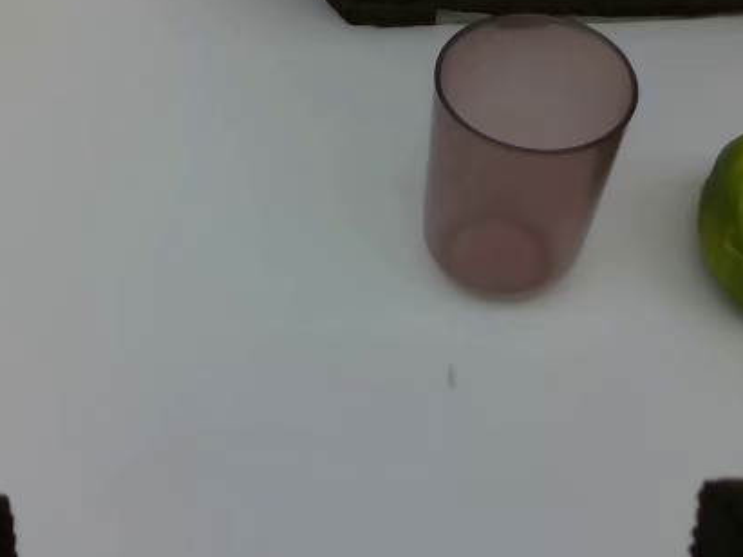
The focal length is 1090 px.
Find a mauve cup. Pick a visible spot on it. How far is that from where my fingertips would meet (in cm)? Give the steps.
Where the fingertips would meet: pixel (351, 520), depth ≈ 12.4 cm
Mauve cup: pixel (536, 102), depth ≈ 39.4 cm
Forward = object depth - fingertip depth = 39.4 - 12.4 = 27.0 cm
Right of the fingertips ≈ 7.4 cm
Down from the fingertips ≈ -8.4 cm
Total distance = √(forward² + right² + down²) = √(27.0² + 7.4² + (-8.4)²) = 29.2 cm
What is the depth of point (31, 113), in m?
0.497
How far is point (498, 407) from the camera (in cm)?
40.9
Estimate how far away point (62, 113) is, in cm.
49.8
